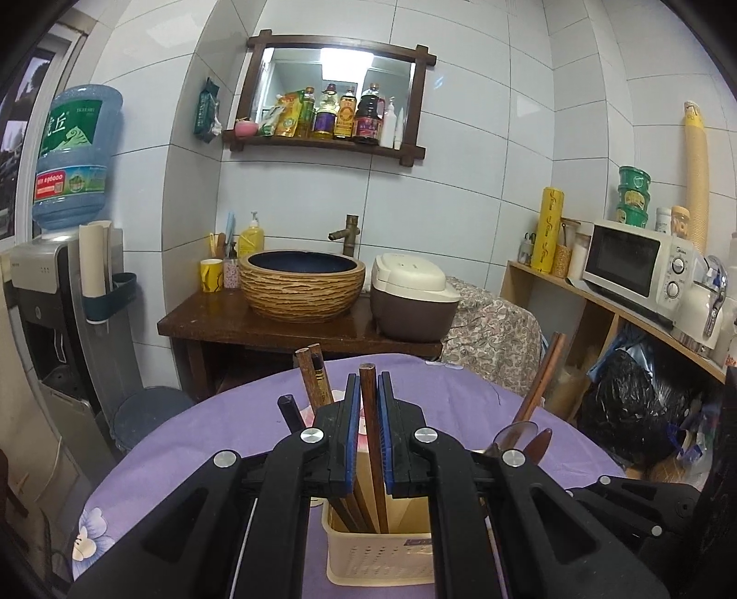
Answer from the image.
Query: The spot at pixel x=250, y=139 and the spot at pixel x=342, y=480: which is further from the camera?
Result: the spot at pixel x=250, y=139
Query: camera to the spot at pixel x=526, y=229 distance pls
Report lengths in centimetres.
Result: 114.8 cm
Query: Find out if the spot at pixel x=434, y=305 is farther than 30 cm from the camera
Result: yes
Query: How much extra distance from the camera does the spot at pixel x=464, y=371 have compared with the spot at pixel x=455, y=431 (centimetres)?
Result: 17.3 cm
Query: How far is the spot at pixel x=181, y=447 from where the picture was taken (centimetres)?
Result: 28.5 cm
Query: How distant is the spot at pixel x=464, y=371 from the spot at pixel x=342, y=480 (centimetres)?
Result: 55.8 cm
